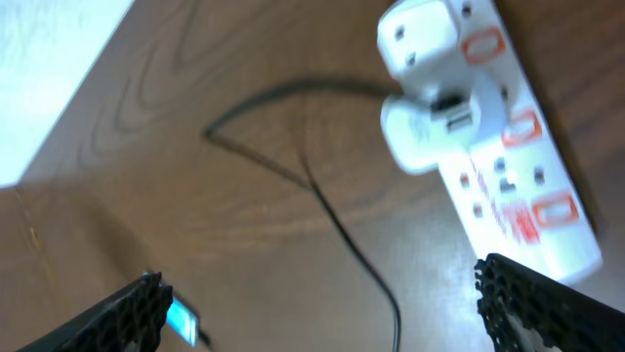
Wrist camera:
[request] What distance is pixel (x=144, y=103) from the camera at?
A: 0.246 m
B: 0.446 m
[reply] B
[request] Find the depth of pixel (x=495, y=16).
A: 0.187 m
B: 0.393 m
[reply] A
[request] Determine the distance from pixel (x=144, y=103) to pixel (x=73, y=112).
A: 0.878 m
B: 0.462 m
C: 0.243 m
D: 1.670 m
[reply] C
[request] What's the camera's distance to pixel (x=578, y=185)?
A: 0.091 m
B: 0.200 m
C: 0.438 m
[reply] B
[request] Tell me if pixel (x=500, y=22) is farther away than pixel (x=35, y=96).
A: Yes
B: No
[reply] B
[request] I need to know if pixel (x=73, y=112) is closer than 0.9 m to the camera.
A: No
B: Yes
[reply] B
[request] what is distance of pixel (x=584, y=283) to the camera
A: 0.801 m
B: 0.108 m
C: 0.410 m
D: 0.210 m
[reply] D
